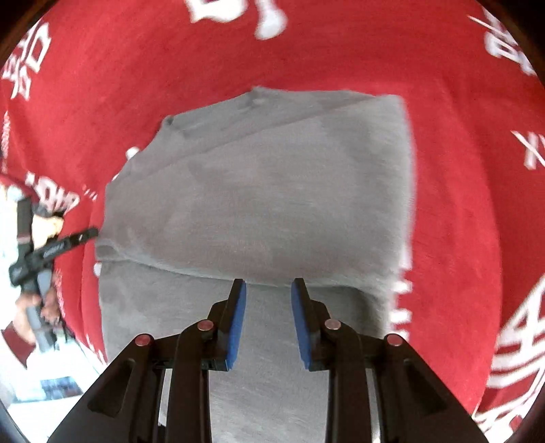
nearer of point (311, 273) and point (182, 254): point (311, 273)
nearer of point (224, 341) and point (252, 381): point (224, 341)
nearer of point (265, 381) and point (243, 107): point (265, 381)
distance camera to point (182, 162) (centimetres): 25.1
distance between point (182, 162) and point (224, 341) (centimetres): 24.1
